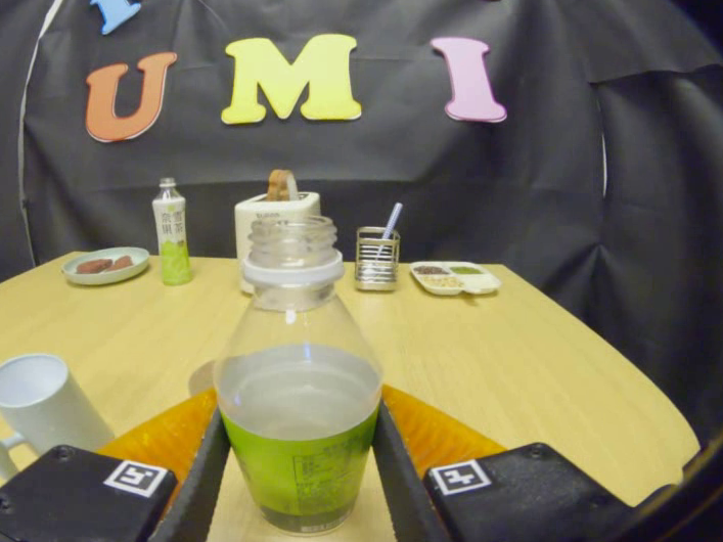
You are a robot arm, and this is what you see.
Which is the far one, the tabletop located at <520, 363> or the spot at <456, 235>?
The spot at <456, 235>

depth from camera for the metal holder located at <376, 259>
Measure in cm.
Approximately 54.7 cm

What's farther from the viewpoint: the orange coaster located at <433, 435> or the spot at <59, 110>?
The spot at <59, 110>

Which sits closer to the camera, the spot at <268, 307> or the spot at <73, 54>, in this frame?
The spot at <268, 307>

